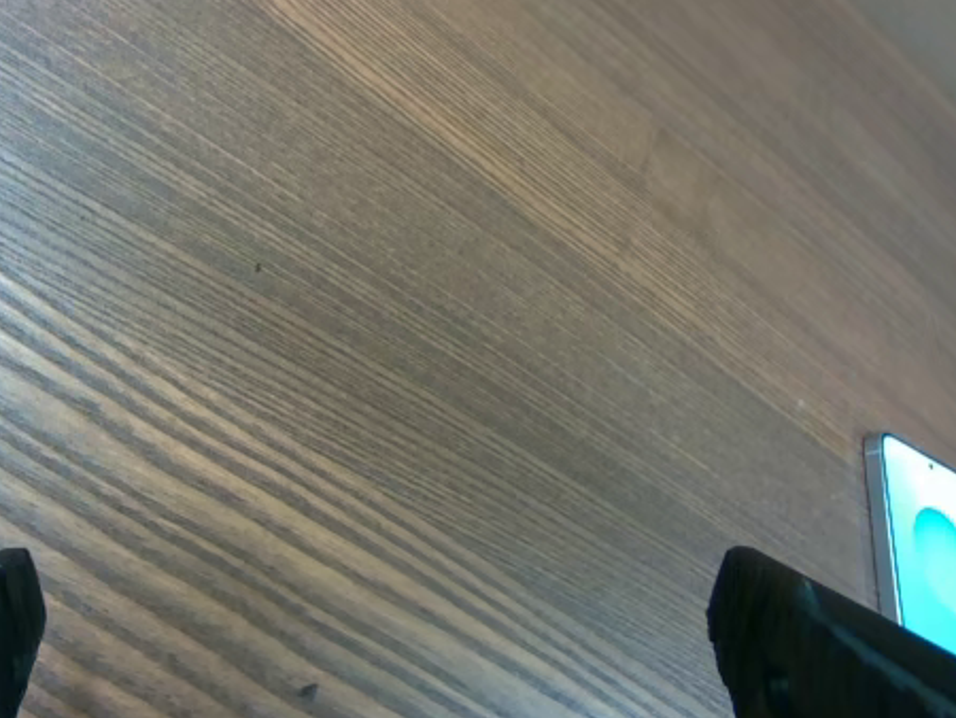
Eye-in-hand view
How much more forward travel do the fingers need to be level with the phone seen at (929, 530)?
0.15 m
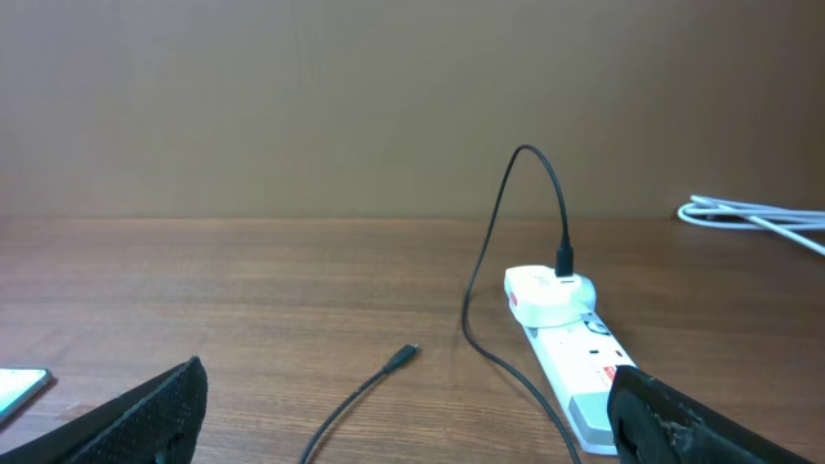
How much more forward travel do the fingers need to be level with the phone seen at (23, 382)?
0.19 m
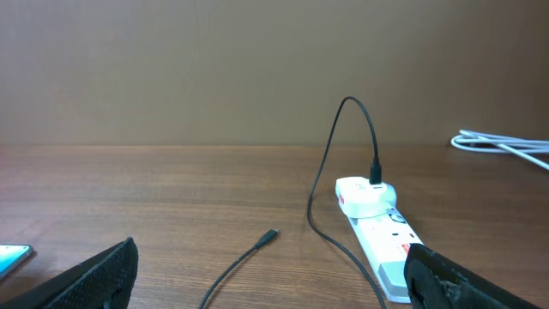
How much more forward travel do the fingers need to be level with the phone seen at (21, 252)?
0.19 m
